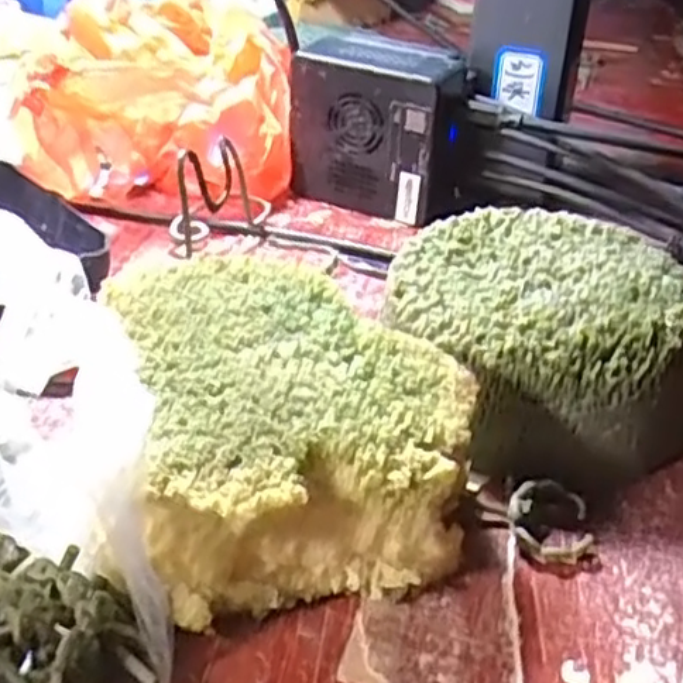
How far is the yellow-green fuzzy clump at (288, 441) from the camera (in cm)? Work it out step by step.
Edges: (204, 256), (204, 631)
Physical span: about 10.5 cm
Apparent span = 631 - 256 = 375 px
Focal length: about 890 px
Depth = focal length * physical span / apparent span = 890 * 10.5 / 375 = 24.9 cm
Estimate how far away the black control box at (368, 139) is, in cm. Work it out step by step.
Edges: (378, 34), (378, 217)
Physical span: about 8.9 cm
Apparent span = 217 - 34 = 183 px
Depth = focal length * physical span / apparent span = 890 * 8.9 / 183 = 43.3 cm
